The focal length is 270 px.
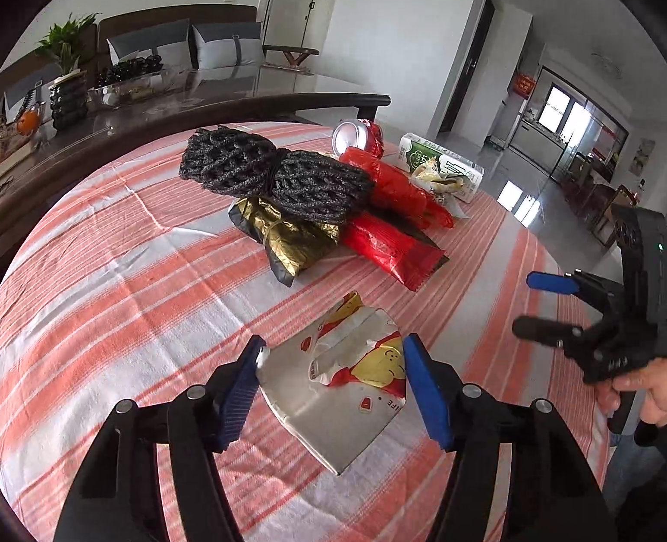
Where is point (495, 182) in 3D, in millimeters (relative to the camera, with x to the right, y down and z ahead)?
(1505, -830, 2040)

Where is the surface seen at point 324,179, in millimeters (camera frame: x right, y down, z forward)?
(-5, -52, 143)

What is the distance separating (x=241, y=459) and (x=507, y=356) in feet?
0.618

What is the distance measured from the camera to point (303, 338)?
10.7cm

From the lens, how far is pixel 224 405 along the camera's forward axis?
0.069 metres

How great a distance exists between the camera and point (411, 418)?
122mm

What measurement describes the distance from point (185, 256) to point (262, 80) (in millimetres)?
656

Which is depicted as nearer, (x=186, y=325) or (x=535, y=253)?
(x=186, y=325)

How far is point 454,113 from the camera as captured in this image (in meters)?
2.851

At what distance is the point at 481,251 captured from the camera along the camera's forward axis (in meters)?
0.251

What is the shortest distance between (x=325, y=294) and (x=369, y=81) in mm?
2831

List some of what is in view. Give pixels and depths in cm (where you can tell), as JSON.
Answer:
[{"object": "carton", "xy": [448, 169]}, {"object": "can", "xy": [357, 137], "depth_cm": 28.0}, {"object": "orange-and-white striped cloth", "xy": [99, 290]}, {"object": "crumpled snack wrapper", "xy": [349, 376], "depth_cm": 9.7}]

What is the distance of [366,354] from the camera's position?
0.104 meters

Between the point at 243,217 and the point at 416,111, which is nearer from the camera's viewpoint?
the point at 243,217

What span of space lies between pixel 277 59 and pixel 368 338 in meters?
2.371

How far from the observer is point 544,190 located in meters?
2.844

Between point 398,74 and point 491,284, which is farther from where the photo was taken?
point 398,74

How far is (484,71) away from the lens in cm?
232.1
